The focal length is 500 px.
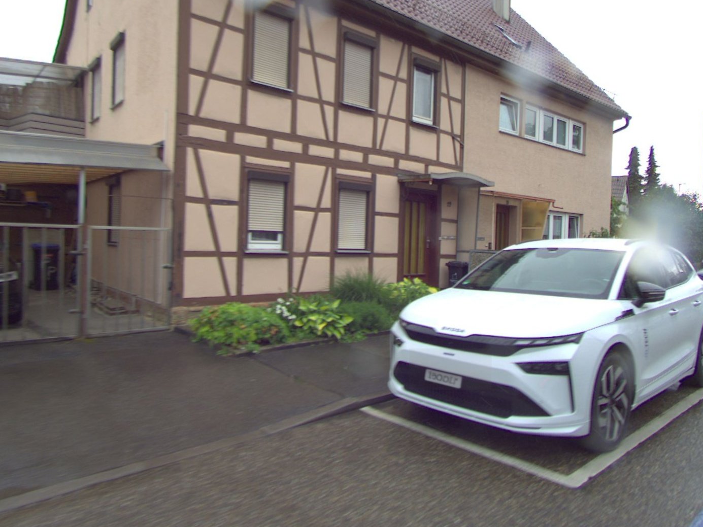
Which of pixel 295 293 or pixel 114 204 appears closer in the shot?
pixel 295 293

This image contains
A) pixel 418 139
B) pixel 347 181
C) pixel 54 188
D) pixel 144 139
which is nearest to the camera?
pixel 144 139

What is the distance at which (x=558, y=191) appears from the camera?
15.1 m

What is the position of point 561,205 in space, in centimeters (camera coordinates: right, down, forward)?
(615, -166, 1505)

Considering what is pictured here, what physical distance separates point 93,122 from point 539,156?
38.0ft

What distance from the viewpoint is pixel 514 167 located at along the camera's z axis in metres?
13.4

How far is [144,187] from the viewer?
28.2 ft

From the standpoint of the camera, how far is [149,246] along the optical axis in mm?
8307

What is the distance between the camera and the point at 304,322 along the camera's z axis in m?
7.28

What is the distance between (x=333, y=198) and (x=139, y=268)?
3.72 metres

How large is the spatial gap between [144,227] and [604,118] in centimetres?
1475

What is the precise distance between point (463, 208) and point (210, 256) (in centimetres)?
640

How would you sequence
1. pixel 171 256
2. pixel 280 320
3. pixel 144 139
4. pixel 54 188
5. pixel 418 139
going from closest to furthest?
pixel 280 320, pixel 171 256, pixel 144 139, pixel 418 139, pixel 54 188

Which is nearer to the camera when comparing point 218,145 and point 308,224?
point 218,145

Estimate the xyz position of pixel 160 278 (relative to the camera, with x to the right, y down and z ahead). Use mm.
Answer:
(-3049, 238, 7902)

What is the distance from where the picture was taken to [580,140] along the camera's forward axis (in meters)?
16.0

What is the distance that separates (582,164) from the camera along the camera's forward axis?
51.7 feet

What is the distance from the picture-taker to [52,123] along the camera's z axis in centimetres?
1158

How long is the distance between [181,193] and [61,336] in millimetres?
2544

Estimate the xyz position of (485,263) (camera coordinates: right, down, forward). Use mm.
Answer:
(1446, -2, 5544)

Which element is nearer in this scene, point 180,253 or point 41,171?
point 180,253

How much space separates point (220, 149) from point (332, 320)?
10.5 ft

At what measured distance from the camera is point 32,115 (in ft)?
37.0
